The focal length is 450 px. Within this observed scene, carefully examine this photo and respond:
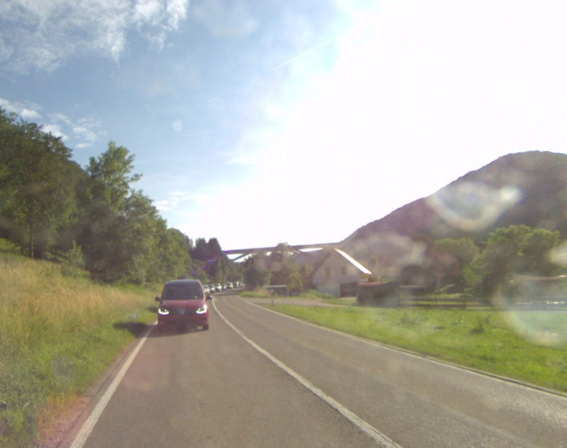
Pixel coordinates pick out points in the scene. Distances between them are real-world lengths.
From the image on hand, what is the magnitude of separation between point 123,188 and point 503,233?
1827 inches

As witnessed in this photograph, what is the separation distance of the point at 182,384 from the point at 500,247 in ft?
197

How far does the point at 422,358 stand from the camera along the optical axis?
407 inches

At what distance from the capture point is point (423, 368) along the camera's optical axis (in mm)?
8907

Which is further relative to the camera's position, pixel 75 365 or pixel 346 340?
pixel 346 340

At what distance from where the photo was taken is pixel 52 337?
10.8 meters

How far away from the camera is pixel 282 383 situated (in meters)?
7.35

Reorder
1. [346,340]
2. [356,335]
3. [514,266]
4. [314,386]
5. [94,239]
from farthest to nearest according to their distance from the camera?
[514,266], [94,239], [356,335], [346,340], [314,386]

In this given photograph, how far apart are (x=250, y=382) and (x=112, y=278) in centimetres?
3517

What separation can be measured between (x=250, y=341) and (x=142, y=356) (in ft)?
11.7

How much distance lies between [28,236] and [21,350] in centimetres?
5823

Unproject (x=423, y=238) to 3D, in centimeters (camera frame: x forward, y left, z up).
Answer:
(8301, -2157, -291)

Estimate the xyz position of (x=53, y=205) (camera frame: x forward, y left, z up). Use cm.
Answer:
(5678, 3081, 294)

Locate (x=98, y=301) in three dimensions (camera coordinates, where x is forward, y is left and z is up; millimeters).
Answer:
(20890, 9151, -3716)

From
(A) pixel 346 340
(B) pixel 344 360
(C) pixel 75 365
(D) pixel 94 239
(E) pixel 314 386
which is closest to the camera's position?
(E) pixel 314 386

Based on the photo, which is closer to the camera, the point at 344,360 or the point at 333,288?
the point at 344,360

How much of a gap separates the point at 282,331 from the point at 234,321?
4455mm

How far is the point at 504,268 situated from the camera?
60227mm

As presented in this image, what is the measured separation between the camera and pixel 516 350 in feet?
41.7

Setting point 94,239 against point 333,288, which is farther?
point 333,288

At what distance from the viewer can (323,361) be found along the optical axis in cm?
944

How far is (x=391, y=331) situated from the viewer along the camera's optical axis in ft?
54.5

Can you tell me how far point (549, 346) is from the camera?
1379 cm
